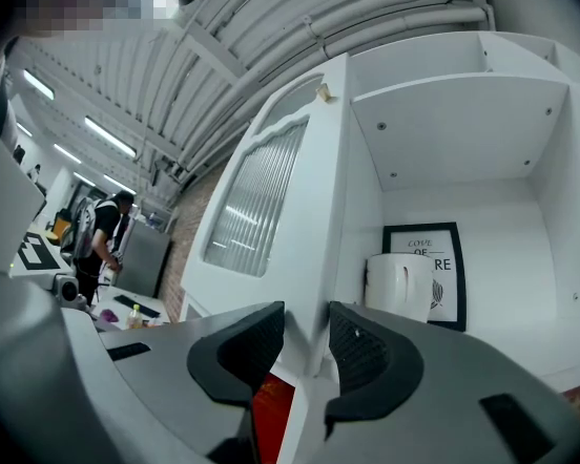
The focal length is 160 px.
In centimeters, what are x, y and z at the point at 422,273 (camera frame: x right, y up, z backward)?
(12.0, -3.9, -11.5)

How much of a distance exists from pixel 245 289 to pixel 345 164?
155 mm

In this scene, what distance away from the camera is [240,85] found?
89.4 centimetres

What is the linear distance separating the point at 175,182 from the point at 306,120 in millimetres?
3464

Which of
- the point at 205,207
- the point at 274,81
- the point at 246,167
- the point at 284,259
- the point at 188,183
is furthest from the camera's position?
the point at 188,183

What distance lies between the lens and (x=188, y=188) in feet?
9.11

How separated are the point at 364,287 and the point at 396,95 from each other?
264 mm

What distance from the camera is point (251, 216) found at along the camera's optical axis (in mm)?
209

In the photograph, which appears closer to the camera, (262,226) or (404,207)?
(262,226)

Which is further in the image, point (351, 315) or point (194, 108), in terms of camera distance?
point (194, 108)

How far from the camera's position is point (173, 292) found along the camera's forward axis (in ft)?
4.16

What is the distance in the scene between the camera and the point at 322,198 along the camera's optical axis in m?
0.13

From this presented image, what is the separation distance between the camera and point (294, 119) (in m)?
0.23

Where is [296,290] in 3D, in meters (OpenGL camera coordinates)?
(0.005, -0.042, -0.110)

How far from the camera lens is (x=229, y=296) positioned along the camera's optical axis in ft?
0.52

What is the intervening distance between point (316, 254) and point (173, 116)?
2.78 metres

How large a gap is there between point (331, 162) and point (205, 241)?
0.24 m

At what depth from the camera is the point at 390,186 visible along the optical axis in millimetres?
322

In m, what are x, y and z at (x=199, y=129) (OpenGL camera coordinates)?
(-0.982, 1.072, -1.380)

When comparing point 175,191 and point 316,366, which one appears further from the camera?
point 175,191

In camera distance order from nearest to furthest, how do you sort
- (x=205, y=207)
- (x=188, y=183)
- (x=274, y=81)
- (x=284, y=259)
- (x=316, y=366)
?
(x=316, y=366)
(x=284, y=259)
(x=274, y=81)
(x=205, y=207)
(x=188, y=183)

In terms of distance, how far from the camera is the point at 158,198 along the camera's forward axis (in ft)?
11.30

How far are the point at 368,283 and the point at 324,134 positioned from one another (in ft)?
0.58
